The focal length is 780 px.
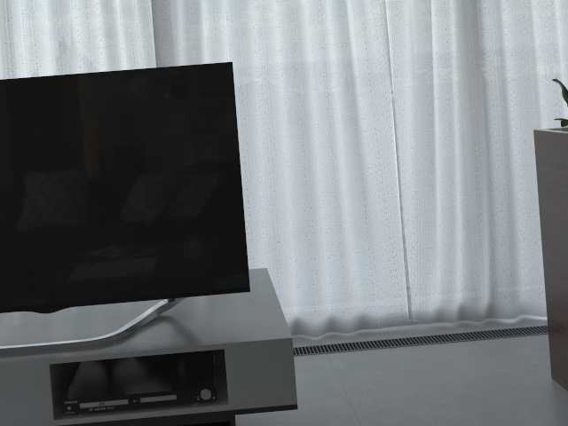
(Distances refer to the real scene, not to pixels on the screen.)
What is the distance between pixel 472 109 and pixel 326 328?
49.4 inches

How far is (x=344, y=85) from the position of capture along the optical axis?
369cm

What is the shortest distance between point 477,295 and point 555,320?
0.78 m

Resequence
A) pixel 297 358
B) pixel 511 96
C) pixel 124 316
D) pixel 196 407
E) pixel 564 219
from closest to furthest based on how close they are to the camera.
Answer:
pixel 196 407, pixel 124 316, pixel 564 219, pixel 297 358, pixel 511 96

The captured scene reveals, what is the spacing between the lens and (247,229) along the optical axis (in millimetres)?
3733

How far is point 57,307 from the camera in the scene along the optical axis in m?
2.39

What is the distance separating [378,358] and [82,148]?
1.79 metres

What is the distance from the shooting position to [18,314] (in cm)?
267

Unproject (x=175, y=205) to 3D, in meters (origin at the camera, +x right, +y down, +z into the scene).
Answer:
(-0.33, -0.02, 2.38)

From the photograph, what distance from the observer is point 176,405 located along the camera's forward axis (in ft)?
7.52

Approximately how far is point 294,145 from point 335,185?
27 cm

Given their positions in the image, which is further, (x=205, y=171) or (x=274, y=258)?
(x=274, y=258)

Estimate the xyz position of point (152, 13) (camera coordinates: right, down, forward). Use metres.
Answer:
(-0.62, -0.93, 3.57)

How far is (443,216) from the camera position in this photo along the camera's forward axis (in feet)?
12.7

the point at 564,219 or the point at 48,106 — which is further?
the point at 564,219

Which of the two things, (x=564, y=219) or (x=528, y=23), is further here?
(x=528, y=23)

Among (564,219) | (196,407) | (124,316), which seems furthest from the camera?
(564,219)

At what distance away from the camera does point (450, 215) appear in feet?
12.6

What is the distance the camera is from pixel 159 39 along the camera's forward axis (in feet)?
11.7

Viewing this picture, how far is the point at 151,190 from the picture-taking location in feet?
7.76

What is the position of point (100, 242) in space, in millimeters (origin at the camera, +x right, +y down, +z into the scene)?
(-554, 90, 2374)

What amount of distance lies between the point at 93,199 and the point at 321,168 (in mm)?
1630

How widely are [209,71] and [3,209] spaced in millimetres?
746
